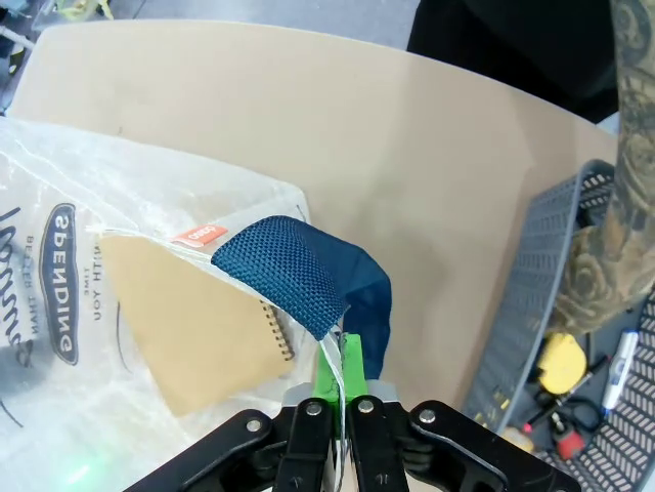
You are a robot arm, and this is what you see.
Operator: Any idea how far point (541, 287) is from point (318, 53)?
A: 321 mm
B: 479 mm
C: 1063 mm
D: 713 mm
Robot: A
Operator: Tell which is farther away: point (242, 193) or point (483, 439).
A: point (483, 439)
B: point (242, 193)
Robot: B
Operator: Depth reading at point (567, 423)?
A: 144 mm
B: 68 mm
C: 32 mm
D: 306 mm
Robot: D
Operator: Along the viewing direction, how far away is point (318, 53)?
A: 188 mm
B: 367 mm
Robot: B
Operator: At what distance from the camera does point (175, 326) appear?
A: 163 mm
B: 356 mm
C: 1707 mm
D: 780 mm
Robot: B
